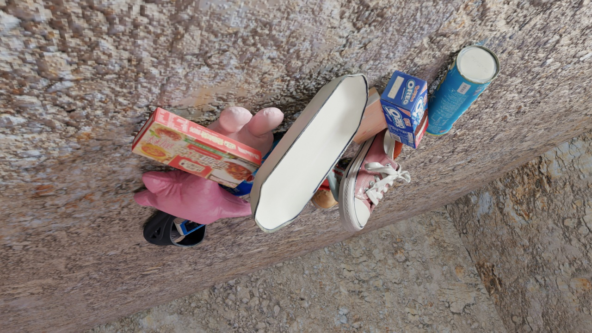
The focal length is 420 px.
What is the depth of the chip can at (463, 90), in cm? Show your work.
Opposite edges: (495, 54), (426, 133)
True span across the line of sight: about 18.8 cm
Span in the image = sqrt((495 - 426)^2 + (133 - 54)^2) = 105 px
Distance from the camera = focal length * true span / span in the image = 420 * 18.8 / 105 = 75.2 cm
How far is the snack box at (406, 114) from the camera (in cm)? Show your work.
Opposite edges: (404, 73), (404, 144)
True span across the line of sight: about 12.4 cm
Span in the image = 144 - 73 = 71 px
Distance from the camera = focal length * true span / span in the image = 420 * 12.4 / 71 = 73.4 cm
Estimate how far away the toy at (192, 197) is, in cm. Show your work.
Opposite edges: (141, 177), (251, 213)
True span across the line of sight: about 19.2 cm
Span in the image = sqrt((251 - 141)^2 + (213 - 177)^2) = 116 px
Distance from the camera = focal length * true span / span in the image = 420 * 19.2 / 116 = 69.5 cm
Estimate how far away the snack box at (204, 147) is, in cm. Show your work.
Opposite edges: (142, 126), (255, 171)
True span across the line of sight: about 16.0 cm
Span in the image = sqrt((255 - 142)^2 + (171 - 126)^2) = 122 px
Distance from the camera = focal length * true span / span in the image = 420 * 16.0 / 122 = 55.1 cm
